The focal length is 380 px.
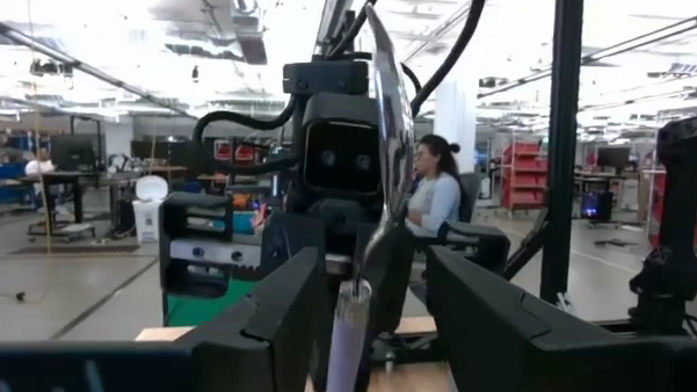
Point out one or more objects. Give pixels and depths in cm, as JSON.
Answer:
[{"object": "person", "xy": [434, 202], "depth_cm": 207.3}]

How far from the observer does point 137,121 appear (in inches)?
222.16

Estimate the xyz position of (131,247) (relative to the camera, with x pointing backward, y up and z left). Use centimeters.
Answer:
(-479.4, -67.1, 281.8)

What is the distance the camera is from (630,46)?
16.680 feet

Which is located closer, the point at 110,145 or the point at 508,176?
the point at 110,145

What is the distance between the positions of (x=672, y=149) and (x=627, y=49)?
5822mm

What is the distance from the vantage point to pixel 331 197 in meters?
0.215

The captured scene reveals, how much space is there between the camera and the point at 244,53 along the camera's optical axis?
17.635ft

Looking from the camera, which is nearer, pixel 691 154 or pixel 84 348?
pixel 84 348

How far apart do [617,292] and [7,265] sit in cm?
613.2

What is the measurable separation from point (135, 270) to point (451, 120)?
4.325 meters

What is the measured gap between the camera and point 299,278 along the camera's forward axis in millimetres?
81

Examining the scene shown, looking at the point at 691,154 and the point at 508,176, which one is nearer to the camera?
the point at 691,154

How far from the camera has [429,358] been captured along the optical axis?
64.6 centimetres

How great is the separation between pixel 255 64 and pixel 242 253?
19.099 feet

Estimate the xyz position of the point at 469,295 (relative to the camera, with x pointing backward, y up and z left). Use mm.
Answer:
(-78, -21, -25)

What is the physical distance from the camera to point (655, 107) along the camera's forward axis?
224.24 inches

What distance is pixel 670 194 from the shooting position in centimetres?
70.0
